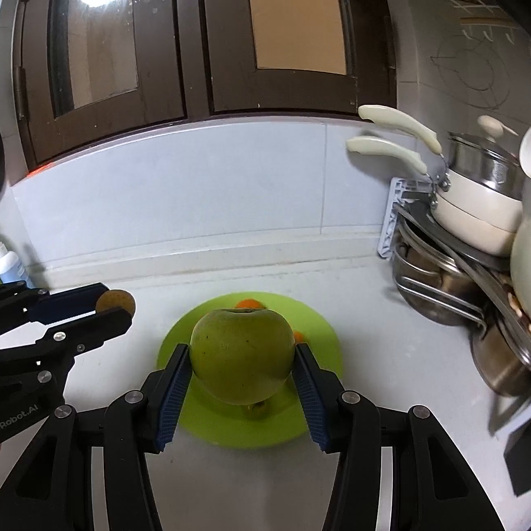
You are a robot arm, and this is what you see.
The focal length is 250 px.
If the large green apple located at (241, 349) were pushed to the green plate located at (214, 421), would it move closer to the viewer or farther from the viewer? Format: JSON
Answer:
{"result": "farther"}
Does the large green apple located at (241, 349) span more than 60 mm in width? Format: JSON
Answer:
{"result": false}
